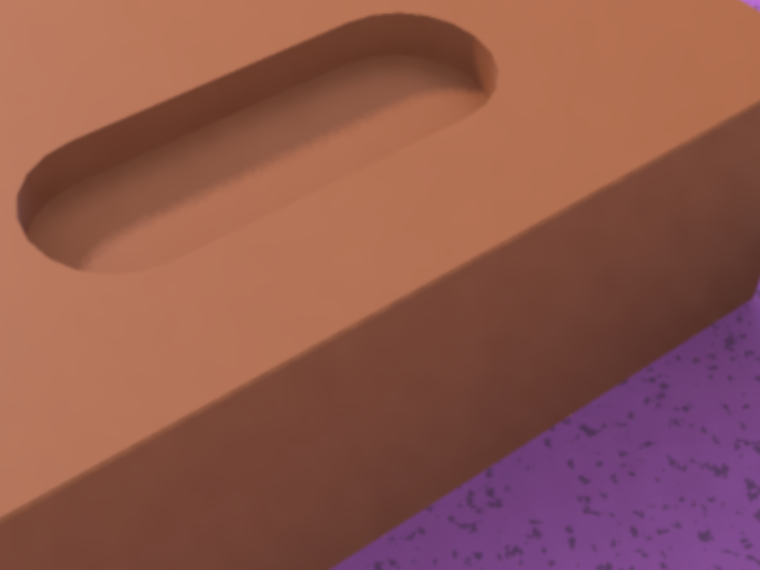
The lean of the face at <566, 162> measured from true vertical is 90 deg.
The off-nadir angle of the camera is 43 deg.
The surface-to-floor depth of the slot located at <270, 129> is 1 cm.
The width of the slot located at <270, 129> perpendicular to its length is 4 cm.
